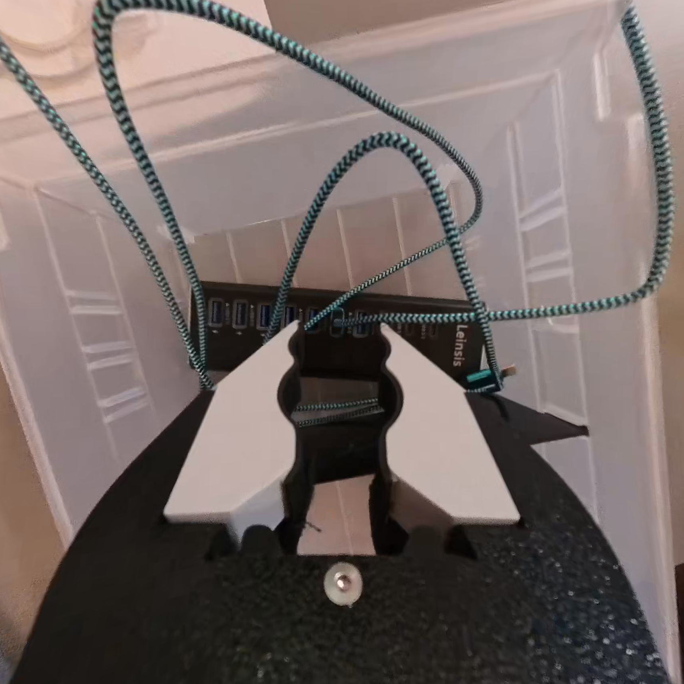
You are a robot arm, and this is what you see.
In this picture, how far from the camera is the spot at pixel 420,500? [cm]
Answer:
6.5 cm
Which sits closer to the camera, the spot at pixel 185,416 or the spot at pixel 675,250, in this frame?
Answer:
the spot at pixel 185,416
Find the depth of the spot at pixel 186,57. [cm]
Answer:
19.2 cm
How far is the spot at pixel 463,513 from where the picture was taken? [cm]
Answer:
6.2 cm
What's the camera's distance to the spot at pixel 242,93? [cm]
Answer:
10.6 cm
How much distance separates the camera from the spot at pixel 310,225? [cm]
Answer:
13.3 cm
